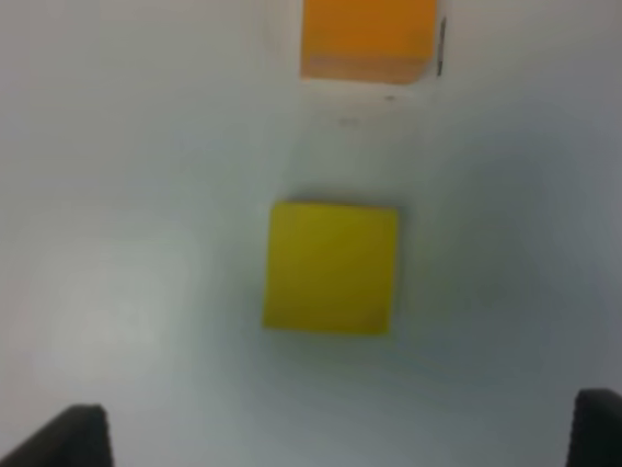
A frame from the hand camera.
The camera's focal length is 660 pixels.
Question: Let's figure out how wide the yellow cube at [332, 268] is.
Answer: The physical width of the yellow cube at [332, 268] comes out to 4.0 cm.

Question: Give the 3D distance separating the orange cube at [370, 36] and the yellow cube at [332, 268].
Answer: Measured point to point, the orange cube at [370, 36] and the yellow cube at [332, 268] are 6.9 cm apart.

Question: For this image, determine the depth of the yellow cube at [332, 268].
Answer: The range from the camera to the yellow cube at [332, 268] is 19.9 cm.

